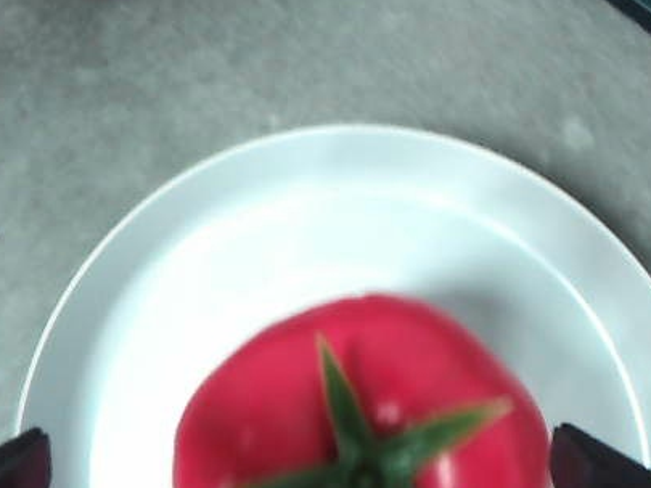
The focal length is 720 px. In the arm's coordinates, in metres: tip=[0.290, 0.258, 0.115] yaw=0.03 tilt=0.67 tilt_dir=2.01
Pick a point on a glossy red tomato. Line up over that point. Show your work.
Glossy red tomato: pixel (359, 471)
Where the gripper would land: (332, 449)
Error right in the picture ~ 0.005 m
Error up in the picture ~ -0.004 m
Picture right, in the arm's axes = (cos(yaw), sin(yaw)) = (cos(0.03), sin(0.03)) = (1.000, 0.030)
Picture up, in the arm's axes = (-sin(yaw), cos(yaw)) = (-0.030, 1.000)
Move = error right * picture right + error up * picture up = 0.005 * (1.000, 0.030) + (-0.004) * (-0.030, 1.000) = (0.005, -0.004) m
Target = tip + move = (0.290, 0.258) + (0.005, -0.004) = (0.295, 0.254) m
Length of the move = sqrt(0.005**2 + (-0.004)**2) = 0.006 m
Lined up before the move (within 0.02 m)? 0.006 < 0.02, so yes
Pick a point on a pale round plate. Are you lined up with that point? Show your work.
Pale round plate: pixel (256, 244)
Where the gripper would land: (332, 449)
Error right in the picture ~ -0.038 m
Error up in the picture ~ 0.059 m
Picture right, in the arm's axes = (cos(yaw), sin(yaw)) = (cos(0.03), sin(0.03)) = (1.000, 0.030)
Picture up, in the arm's axes = (-sin(yaw), cos(yaw)) = (-0.030, 1.000)
Move = error right * picture right + error up * picture up = -0.038 * (1.000, 0.030) + 0.059 * (-0.030, 1.000) = (-0.040, 0.058) m
Target = tip + move = (0.290, 0.258) + (-0.040, 0.058) = (0.250, 0.316) m
Length of the move = sqrt((-0.040)**2 + 0.058**2) = 0.070 m
Lined up (within 0.02 m)? 0.070 >= 0.02, so no
